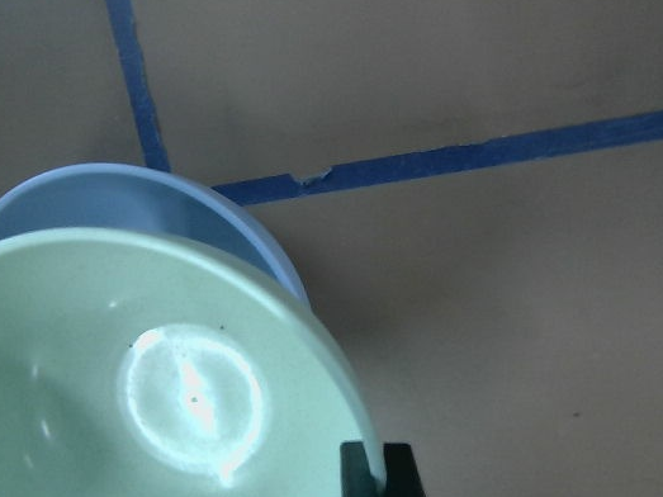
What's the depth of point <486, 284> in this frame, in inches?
8.9 inches
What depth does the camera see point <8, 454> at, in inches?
6.9 inches
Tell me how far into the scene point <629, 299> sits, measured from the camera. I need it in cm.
21.8 centimetres
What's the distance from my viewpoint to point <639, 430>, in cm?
22.9 centimetres
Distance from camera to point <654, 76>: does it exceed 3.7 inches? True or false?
true
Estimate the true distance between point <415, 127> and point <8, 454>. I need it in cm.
17.2 centimetres
